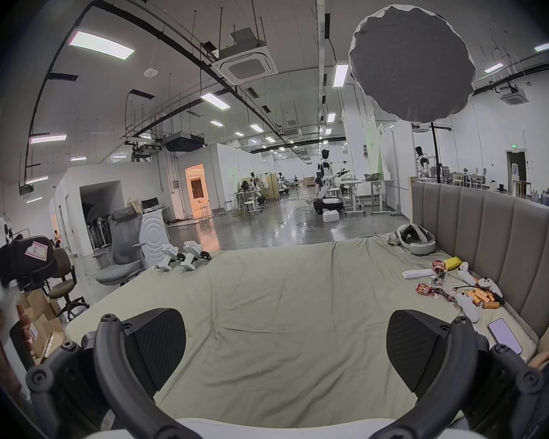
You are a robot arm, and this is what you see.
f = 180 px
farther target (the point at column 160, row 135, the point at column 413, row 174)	the point at column 160, row 135
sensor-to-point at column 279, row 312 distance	0.60m
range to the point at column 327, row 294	0.64m
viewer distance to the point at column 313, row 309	0.58m
